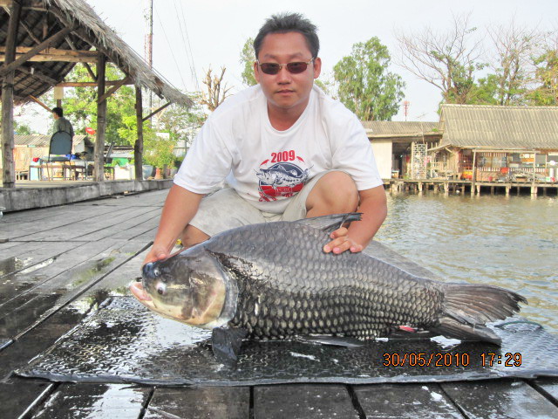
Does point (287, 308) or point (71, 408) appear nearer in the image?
point (71, 408)

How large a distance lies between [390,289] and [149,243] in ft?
8.73

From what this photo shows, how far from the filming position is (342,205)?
2.51 metres

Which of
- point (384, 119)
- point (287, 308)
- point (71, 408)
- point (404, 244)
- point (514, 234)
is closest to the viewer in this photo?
point (71, 408)

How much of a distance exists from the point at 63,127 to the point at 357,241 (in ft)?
35.0

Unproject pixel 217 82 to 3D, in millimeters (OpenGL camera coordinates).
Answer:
(-4477, 9239, -34656)

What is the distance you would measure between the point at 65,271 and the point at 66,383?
5.60 feet

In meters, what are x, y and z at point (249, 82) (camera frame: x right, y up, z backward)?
(-2.63, 11.43, -42.88)

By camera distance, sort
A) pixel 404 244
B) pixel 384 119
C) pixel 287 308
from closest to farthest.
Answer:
pixel 287 308 → pixel 404 244 → pixel 384 119

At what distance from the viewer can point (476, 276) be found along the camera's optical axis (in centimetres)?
662

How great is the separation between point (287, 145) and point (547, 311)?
12.7 ft

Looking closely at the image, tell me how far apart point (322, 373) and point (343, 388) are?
111 mm

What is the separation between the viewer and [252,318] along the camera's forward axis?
1884mm

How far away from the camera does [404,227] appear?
498 inches

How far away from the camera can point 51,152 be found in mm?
11125

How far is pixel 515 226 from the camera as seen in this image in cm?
1348

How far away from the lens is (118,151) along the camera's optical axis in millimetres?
26453

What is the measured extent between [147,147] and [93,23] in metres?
17.2

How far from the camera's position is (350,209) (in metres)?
2.54

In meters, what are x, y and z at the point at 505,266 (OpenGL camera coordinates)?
(3.63, -0.92, -7.64)

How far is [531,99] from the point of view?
135ft

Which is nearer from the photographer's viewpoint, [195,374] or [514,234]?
[195,374]
